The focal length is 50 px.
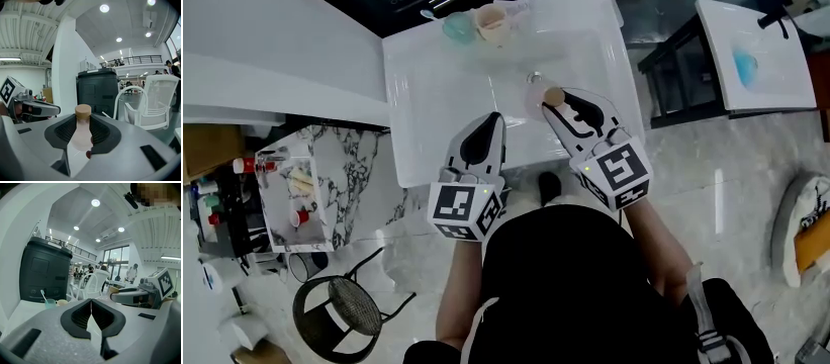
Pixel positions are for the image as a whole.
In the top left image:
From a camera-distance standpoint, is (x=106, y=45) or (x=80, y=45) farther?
(x=106, y=45)

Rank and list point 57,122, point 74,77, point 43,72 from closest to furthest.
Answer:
point 57,122, point 74,77, point 43,72

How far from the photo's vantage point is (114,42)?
3.626m

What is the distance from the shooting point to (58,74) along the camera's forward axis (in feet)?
1.589

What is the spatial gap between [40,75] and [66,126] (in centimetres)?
417.7

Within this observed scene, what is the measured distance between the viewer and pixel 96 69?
0.562 m

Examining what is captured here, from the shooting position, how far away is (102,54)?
4924 millimetres

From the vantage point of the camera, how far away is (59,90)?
0.502 metres

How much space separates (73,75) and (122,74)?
6.118 meters

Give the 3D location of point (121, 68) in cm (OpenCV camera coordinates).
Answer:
(306.5, -206.6, 463.6)

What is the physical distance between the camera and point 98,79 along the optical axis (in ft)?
2.075

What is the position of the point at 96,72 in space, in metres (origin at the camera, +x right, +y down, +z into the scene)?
(0.070, -0.200, 0.571)

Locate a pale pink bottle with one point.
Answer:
(81, 135)

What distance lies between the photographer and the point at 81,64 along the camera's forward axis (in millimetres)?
2036

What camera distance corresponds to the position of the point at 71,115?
0.097m

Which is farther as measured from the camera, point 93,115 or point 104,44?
point 104,44

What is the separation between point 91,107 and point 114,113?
0.387 m

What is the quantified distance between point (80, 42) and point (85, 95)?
104.86 inches
